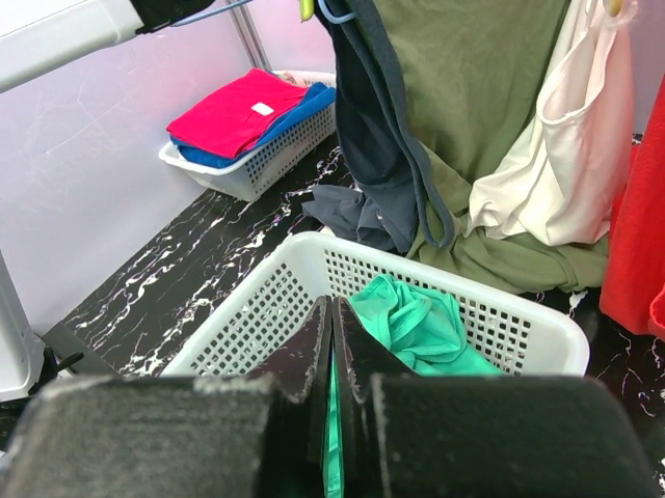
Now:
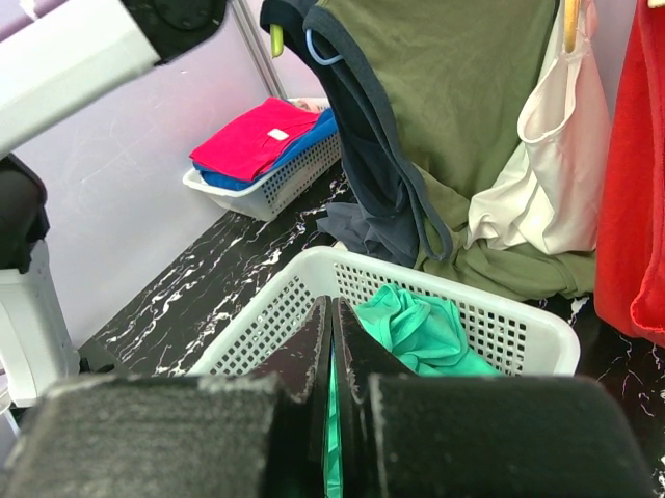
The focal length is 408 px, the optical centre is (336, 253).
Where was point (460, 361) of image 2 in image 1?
[458, 358]
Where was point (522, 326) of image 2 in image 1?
[526, 323]
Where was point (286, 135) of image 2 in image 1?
[271, 110]
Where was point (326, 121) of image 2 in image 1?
[315, 97]
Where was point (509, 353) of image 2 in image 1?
[510, 350]
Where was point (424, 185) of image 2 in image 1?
[429, 165]
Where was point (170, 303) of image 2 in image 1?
[146, 287]
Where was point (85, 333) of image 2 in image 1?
[53, 317]
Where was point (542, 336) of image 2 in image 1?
[549, 335]
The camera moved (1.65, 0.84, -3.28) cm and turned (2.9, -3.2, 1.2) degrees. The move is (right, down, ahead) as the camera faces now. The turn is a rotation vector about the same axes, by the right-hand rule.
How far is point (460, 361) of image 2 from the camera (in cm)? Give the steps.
Match in image 1: (458, 358)
Lens distortion: small
With the camera's turn undone = (458, 358) rotated by (-2.9, 3.2, -1.2) degrees = (488, 380)
Parallax in x = 488 - 460 = 28 px
Pixels from centre = 488 - 336 = 152 px
Depth = (focal length · move right - pixels from centre · move ahead) / parallax = (408 · 1.65 - 152 · (-3.28)) / 28 = (673.2 - (-498.56)) / 28 = 1171.76 / 28 = 41.8 cm
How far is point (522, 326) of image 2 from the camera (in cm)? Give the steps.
Match in image 1: (526, 323)
Lens distortion: small
With the camera's turn undone = (526, 323) rotated by (-2.9, 3.2, -1.2) degrees = (558, 342)
Parallax in x = 558 - 522 = 36 px
Pixels from centre = 558 - 336 = 222 px
Depth = (focal length · move right - pixels from centre · move ahead) / parallax = (408 · 1.65 - 222 · (-3.28)) / 36 = (673.2 - (-728.16)) / 36 = 1401.36 / 36 = 38.9 cm
